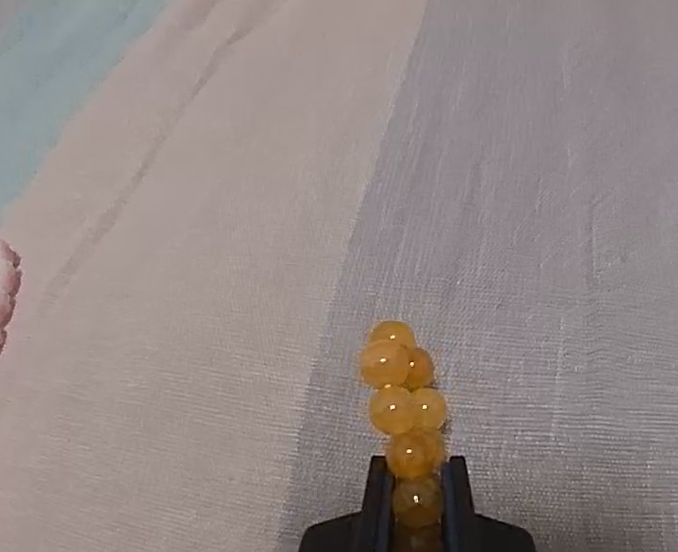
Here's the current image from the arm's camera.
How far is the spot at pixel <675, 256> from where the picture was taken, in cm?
15.9 cm
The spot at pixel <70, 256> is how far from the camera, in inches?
7.7 in
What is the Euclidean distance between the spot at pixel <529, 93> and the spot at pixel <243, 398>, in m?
0.154 m
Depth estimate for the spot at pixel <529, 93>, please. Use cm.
21.2 cm
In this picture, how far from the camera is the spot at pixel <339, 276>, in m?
0.172 m
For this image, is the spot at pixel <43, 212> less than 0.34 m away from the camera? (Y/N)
Y
